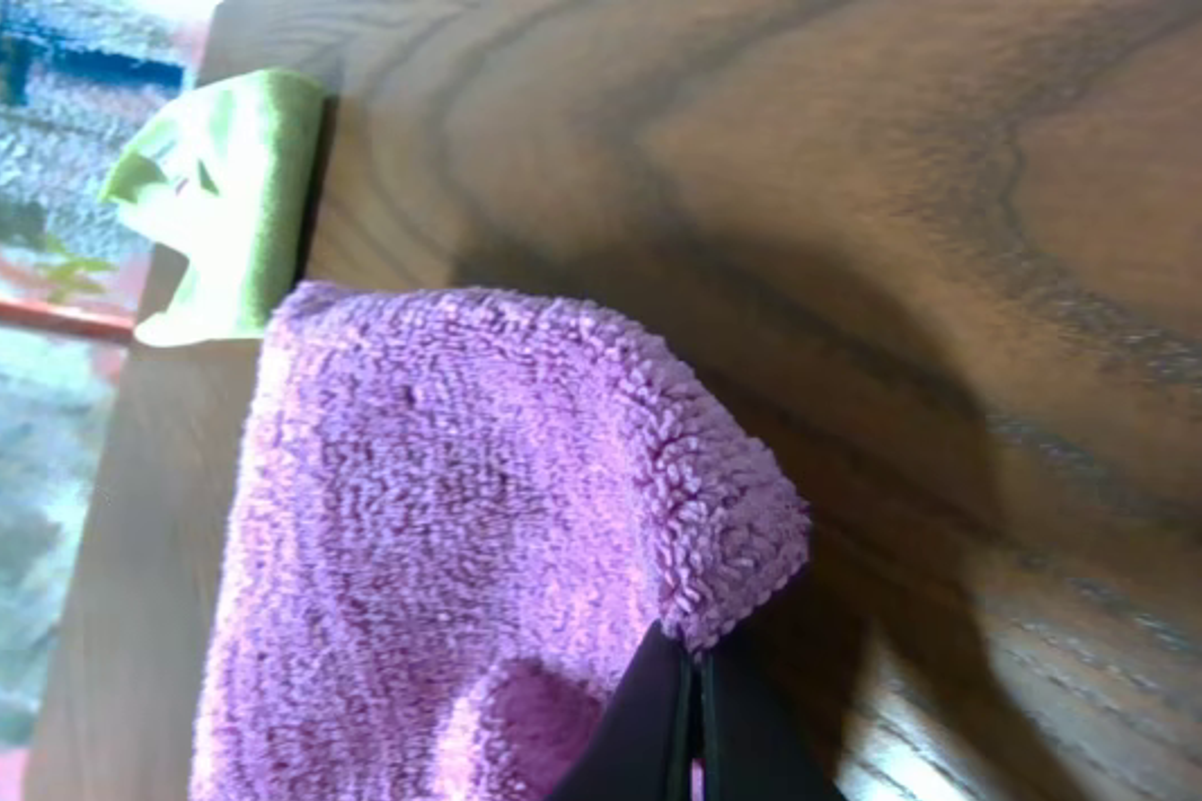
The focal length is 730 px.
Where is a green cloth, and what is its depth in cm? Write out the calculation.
Position in the image: (208, 181)
Endpoints: (178, 345), (223, 82)
Size in the image = √((223 − 178)² + (345 − 82)²) = 267 px
Actual size ≈ 13.4 cm
Distance from the camera = focal length × actual size / size in the image = 730 × 13.4 / 267 = 36.6 cm
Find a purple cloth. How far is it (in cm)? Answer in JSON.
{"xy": [404, 506], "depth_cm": 14.9}
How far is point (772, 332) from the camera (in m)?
0.127
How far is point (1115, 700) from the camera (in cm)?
8.2
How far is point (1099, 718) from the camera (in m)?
0.083
